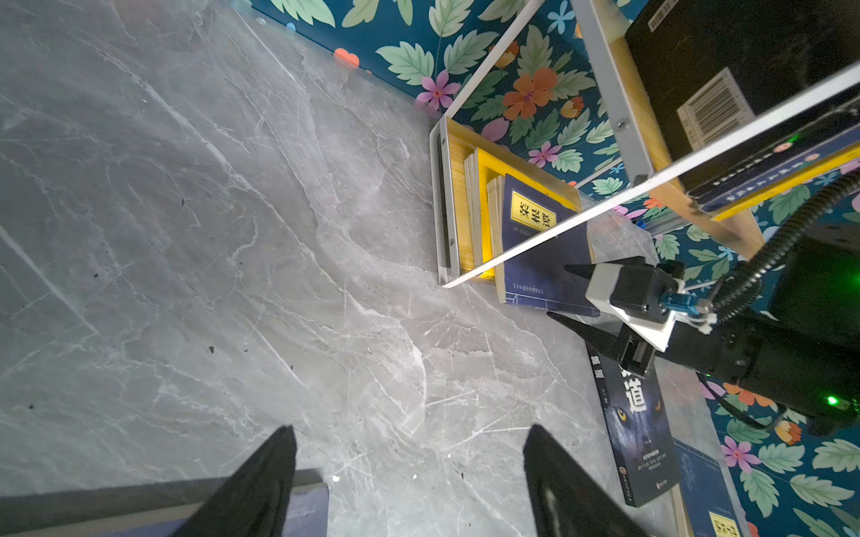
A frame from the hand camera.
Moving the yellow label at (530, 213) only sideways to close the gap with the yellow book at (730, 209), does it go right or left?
Right.
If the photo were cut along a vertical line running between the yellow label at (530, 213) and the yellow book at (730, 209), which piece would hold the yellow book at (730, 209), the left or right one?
Right.
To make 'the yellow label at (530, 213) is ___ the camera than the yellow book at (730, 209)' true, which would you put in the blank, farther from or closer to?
Farther from.
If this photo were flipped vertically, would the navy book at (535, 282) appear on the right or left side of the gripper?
Right.
